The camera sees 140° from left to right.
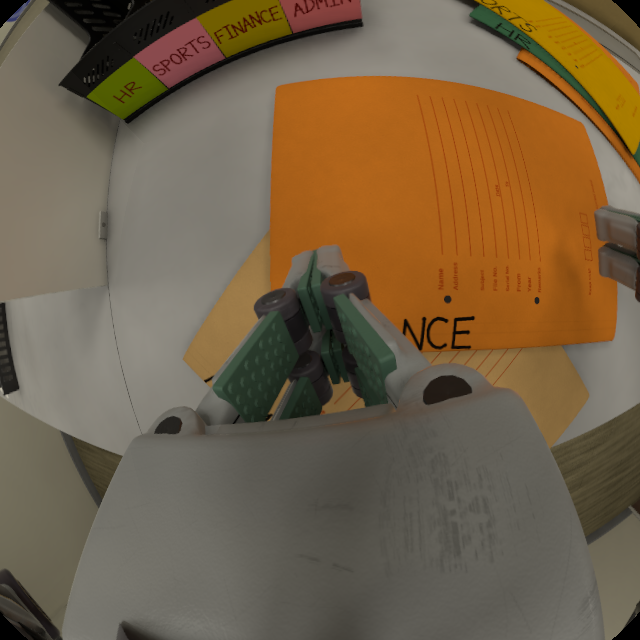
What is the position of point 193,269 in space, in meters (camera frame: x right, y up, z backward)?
(-0.116, 0.046, -0.217)

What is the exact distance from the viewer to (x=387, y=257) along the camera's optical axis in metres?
0.180

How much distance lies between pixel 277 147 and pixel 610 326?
368mm

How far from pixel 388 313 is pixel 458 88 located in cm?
23.0

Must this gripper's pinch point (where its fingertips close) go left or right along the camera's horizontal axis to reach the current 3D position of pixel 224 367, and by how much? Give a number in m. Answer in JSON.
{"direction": "left", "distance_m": 0.029}

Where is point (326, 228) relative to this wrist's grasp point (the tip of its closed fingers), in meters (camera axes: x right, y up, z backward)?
(0.001, 0.060, -0.056)

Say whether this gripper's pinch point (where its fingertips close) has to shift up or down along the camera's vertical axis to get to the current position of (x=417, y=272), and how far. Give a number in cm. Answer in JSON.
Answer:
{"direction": "up", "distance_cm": 2.7}

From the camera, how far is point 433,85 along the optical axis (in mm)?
155

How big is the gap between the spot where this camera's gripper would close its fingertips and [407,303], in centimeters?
7.9

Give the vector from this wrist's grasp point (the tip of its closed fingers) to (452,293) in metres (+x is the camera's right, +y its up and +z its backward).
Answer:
(0.094, 0.012, -0.046)

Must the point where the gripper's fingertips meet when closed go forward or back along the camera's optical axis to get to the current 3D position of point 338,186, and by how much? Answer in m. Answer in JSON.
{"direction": "forward", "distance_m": 0.052}

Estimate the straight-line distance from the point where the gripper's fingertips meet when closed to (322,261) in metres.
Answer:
0.028

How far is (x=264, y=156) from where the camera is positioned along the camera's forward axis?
0.194 m

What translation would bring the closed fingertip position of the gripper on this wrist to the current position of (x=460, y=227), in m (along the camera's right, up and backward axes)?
(0.102, 0.063, -0.040)

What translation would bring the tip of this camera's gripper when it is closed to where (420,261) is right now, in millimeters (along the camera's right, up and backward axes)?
(69, 35, -48)

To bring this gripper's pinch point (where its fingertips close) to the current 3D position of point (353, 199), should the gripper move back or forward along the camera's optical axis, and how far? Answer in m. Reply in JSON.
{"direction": "forward", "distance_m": 0.051}

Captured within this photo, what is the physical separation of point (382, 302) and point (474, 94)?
0.227 m

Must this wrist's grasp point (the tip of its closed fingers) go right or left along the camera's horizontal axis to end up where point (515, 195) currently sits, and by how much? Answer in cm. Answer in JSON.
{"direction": "right", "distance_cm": 15.9}

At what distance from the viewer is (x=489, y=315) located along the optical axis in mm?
172

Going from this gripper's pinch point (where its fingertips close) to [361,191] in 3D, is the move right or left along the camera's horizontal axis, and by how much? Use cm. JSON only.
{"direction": "right", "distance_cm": 2.7}
